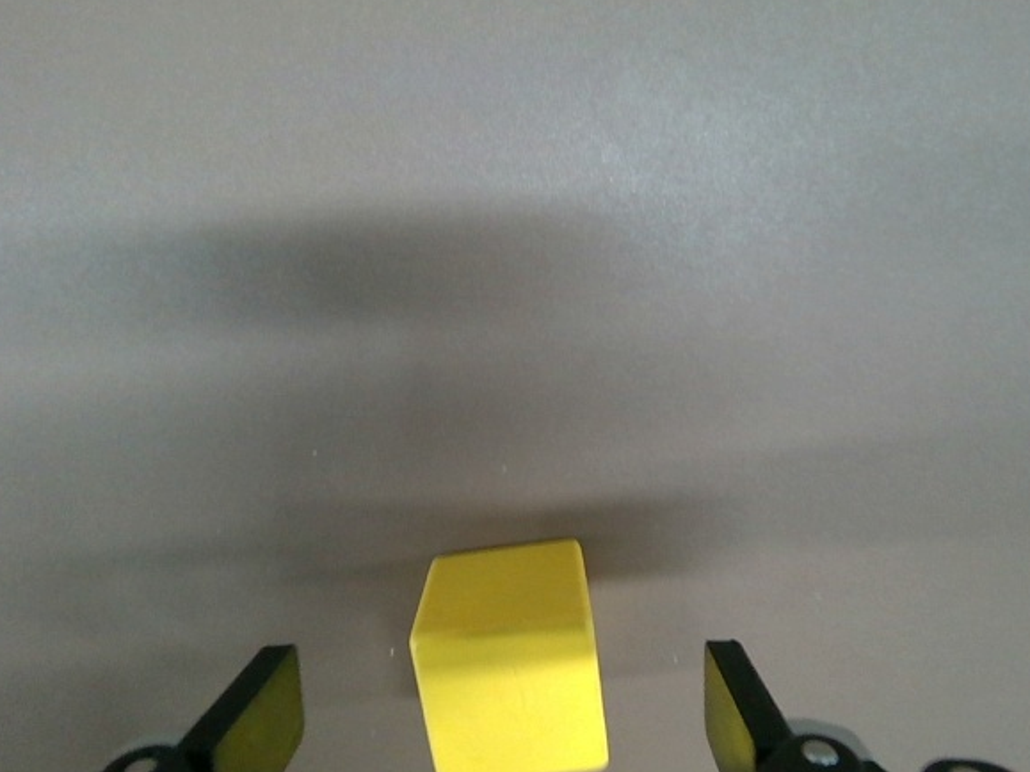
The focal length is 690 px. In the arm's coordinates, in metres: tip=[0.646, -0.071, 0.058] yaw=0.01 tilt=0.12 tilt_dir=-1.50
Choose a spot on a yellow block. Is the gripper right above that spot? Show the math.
Yellow block: at (502, 639)
Going straight down, the gripper lands at: (508, 595)
Gap right in the picture ~ -0.001 m
Gap up in the picture ~ -0.006 m
Picture right, in the arm's axes = (cos(yaw), sin(yaw)) = (cos(0.01), sin(0.01)) = (1.000, 0.010)
Picture up, in the arm's axes = (-sin(yaw), cos(yaw)) = (-0.010, 1.000)
Move = gap right * picture right + gap up * picture up = -0.001 * (1.000, 0.010) + (-0.006) * (-0.010, 1.000) = (-0.001, -0.006) m
Target = tip + move = (0.646, -0.071) + (-0.001, -0.006) = (0.645, -0.077) m
Distance to move = sqrt((-0.001)**2 + (-0.006)**2) = 0.006 m
Lined up (within 0.02 m)? 0.006 < 0.02, so yes
